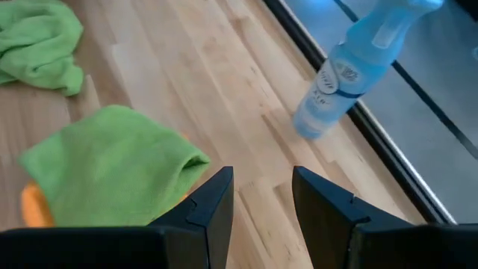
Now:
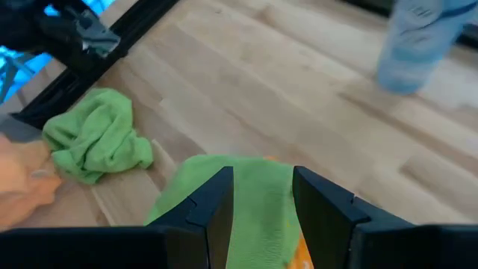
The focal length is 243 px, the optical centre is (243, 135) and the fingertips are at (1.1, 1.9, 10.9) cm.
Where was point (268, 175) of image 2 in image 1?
[173, 146]
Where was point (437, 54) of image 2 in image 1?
[331, 118]
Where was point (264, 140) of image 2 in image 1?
[187, 121]
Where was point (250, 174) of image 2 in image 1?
[161, 140]
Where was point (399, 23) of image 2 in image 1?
[315, 83]
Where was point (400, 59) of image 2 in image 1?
[308, 110]
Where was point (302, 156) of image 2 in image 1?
[211, 148]
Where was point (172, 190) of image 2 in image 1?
[84, 126]
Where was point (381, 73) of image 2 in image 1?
[296, 114]
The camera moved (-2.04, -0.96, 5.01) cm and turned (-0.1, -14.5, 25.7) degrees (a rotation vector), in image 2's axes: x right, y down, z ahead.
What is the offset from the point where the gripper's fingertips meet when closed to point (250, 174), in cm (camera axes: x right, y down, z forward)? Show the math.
Same point in image 1: (161, 140)
Lens distortion: small
Without the rotation = (161, 140) rotated by (0.1, 14.5, -25.7) degrees = (233, 160)
Shift in x = 233 - 250 = -17 px
Pixels from centre = 233 - 243 = -10 px
Depth = (focal length · move right - pixels from centre · move ahead) / shift = (243 · (-2.04) - (-10) · 5.01) / (-17) = (-495.72 - (-50.1)) / (-17) = -445.62 / (-17) = 26.2 cm
Right of the camera = (x - centre x) · depth / focal length = (250 - 243) · 26.2 / 243 = 0.8 cm
Down from the camera = (y - centre y) · depth / focal length = (174 - 135) · 26.2 / 243 = 4.2 cm
From the fingertips = (right, down, depth) - fingertips = (0.8, 4.2, 26.2) - (1.1, 1.9, 10.9) = (-0.3, 2.3, 15.3) cm
If I closed now, would that point be between the fingertips? no
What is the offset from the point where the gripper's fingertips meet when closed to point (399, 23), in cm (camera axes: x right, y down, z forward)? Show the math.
Same point in image 1: (315, 83)
Lens distortion: small
Without the rotation = (315, 83) rotated by (0.1, 14.5, -25.7) degrees = (352, 34)
Shift in x = 352 - 399 = -47 px
Pixels from centre = 352 - 243 = 109 px
Depth = (focal length · move right - pixels from centre · move ahead) / shift = (243 · (-2.04) - 109 · 5.01) / (-47) = (-495.72 - 546.09) / (-47) = -1041.81 / (-47) = 22.2 cm
Right of the camera ≈ 14.5 cm
Down from the camera ≈ -10.3 cm
From the fingertips = (right, down, depth) - fingertips = (14.5, -10.3, 22.2) - (1.1, 1.9, 10.9) = (13.4, -12.2, 11.3) cm
If I closed now, would that point be between the fingertips? no
